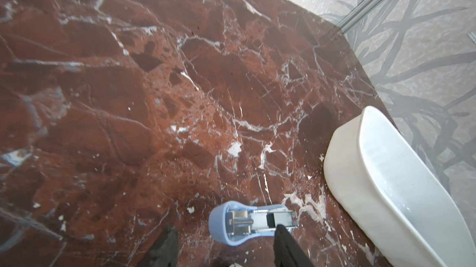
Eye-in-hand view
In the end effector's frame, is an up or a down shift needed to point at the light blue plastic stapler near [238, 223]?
It's down.
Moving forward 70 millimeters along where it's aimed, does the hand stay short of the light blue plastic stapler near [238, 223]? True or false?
False.
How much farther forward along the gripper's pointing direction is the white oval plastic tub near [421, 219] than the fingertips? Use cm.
16.5 centimeters.
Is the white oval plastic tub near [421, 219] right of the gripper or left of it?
Right, no doubt.
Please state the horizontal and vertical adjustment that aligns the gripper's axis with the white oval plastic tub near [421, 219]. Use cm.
Move the gripper 34.3 centimeters to the right and 19.6 centimeters down.
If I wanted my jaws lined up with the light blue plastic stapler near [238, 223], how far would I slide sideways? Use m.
Best guess: 0.011 meters to the right.
